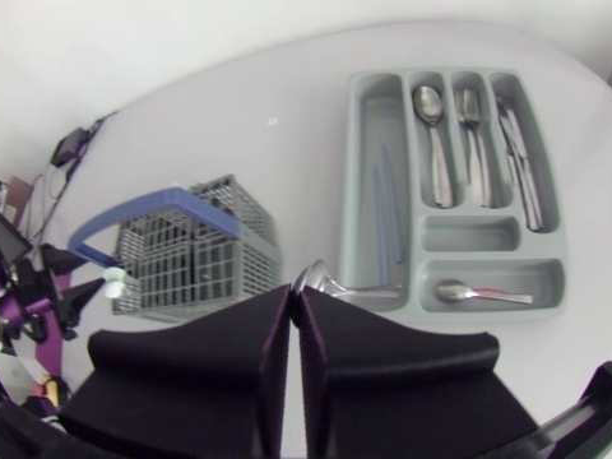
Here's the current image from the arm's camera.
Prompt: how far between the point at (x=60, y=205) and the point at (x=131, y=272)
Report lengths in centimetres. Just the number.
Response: 79.4

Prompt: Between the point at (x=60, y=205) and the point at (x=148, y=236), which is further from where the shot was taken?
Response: point at (x=60, y=205)

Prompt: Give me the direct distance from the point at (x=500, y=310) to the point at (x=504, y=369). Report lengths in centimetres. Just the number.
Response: 7.4

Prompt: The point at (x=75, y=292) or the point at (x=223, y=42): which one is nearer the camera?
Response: point at (x=75, y=292)

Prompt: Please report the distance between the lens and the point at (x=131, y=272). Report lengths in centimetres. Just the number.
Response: 33.4

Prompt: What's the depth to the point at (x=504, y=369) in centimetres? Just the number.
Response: 25.3

